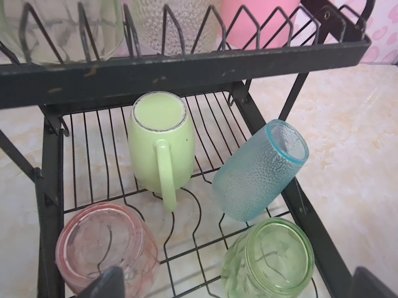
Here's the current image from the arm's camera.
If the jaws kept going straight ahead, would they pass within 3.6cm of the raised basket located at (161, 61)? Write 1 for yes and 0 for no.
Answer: 0
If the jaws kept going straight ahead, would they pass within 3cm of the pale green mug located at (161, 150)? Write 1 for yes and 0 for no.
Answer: 0
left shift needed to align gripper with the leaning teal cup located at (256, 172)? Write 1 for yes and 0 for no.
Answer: 0
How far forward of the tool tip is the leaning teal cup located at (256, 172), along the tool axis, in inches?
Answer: about 6.4in
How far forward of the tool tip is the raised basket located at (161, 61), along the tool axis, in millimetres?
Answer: about 63mm
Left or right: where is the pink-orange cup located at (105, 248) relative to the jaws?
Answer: left
